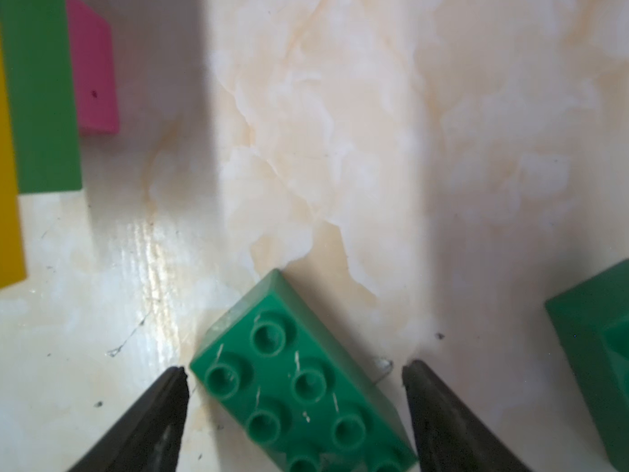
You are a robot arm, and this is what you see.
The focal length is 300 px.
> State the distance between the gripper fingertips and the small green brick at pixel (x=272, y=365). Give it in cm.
1.9 cm.
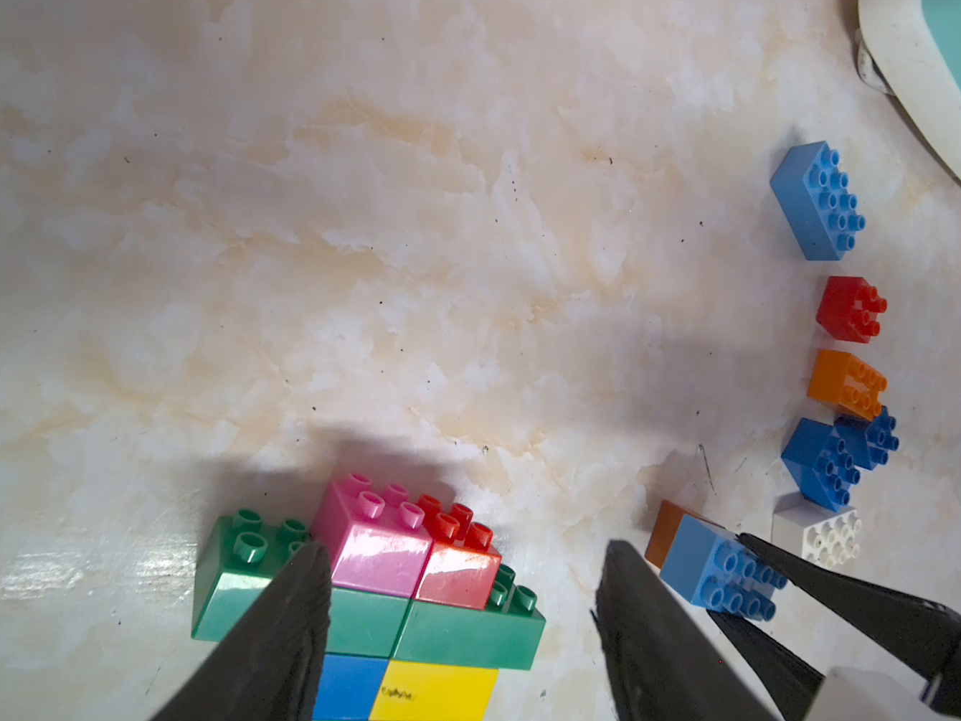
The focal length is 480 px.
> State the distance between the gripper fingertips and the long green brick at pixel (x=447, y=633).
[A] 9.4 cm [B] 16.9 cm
[A] 9.4 cm
